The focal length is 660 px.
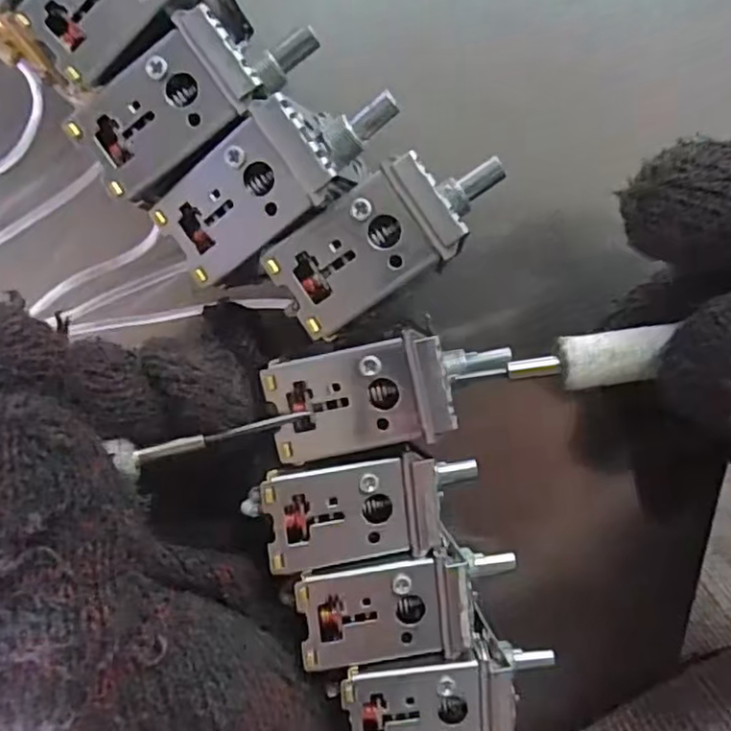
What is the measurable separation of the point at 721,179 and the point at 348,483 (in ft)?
0.306

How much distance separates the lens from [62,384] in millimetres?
120

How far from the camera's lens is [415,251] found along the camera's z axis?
13.3 cm

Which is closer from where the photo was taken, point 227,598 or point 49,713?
point 49,713

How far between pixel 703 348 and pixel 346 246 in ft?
0.232

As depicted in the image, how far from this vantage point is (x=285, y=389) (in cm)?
14.0

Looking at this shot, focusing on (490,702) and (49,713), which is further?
(490,702)

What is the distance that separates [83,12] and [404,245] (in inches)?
3.13

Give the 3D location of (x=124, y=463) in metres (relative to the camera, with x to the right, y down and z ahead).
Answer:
(-0.047, 0.019, 0.128)

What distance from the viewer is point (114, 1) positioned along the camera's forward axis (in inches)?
5.21

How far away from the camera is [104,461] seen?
0.119 metres

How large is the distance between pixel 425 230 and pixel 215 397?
53mm

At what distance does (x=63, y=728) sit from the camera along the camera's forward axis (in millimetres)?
108

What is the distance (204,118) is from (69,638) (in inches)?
3.91

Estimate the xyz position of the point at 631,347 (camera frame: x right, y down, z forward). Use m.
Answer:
(0.054, -0.004, 0.134)

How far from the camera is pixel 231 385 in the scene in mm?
136

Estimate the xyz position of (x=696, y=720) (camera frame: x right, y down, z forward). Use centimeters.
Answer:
(8.7, 9.3, 17.3)

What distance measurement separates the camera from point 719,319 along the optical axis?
0.120m

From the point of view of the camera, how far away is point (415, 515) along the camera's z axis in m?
0.146

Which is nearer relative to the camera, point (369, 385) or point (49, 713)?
point (49, 713)
